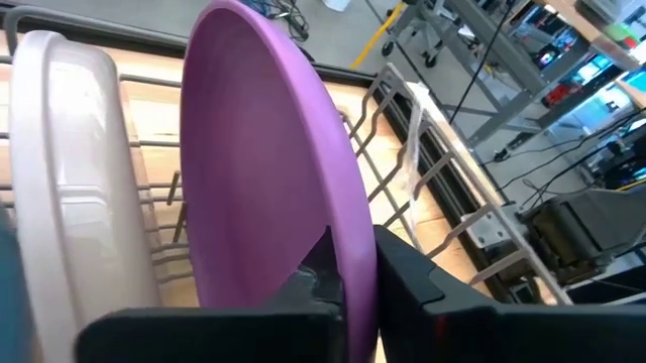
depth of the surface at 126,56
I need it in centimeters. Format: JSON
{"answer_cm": 35.0}

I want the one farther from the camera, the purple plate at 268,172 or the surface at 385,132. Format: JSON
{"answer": "surface at 385,132"}

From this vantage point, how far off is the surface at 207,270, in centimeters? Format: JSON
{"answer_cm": 20.0}

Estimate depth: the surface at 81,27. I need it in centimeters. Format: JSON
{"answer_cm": 33.2}

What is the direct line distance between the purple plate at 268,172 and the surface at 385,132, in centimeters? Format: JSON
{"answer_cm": 40.4}

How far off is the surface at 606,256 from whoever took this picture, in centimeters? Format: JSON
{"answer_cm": 33.9}

